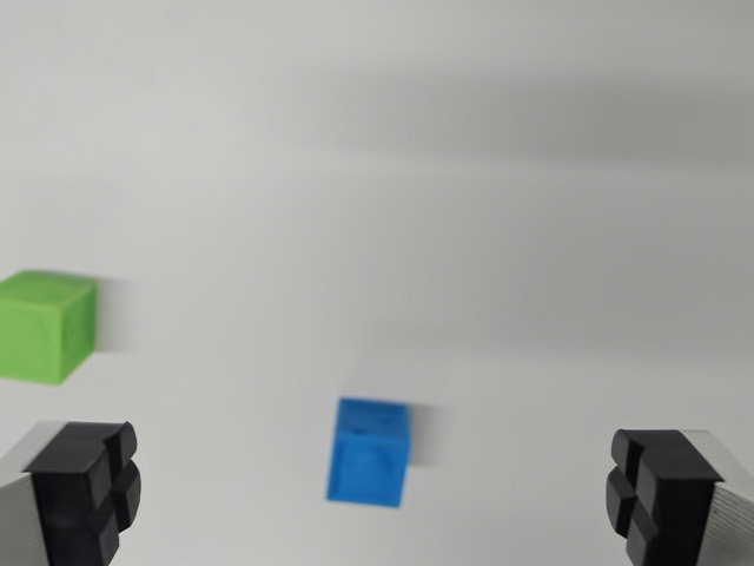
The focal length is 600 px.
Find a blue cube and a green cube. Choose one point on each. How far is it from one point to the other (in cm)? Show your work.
Blue cube: pixel (372, 439), depth ≈ 41.1 cm
Green cube: pixel (48, 311), depth ≈ 37.7 cm
Gap across the image ≈ 22.1 cm
Depth gap = 41.1 − 37.7 = 3.4 cm
Straight-line distance = √(gap across the image² + depth gap²) = √(22.1² + 3.4²) = 22.4 cm
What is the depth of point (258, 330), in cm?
43.9
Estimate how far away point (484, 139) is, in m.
0.402
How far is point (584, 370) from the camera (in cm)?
45.4
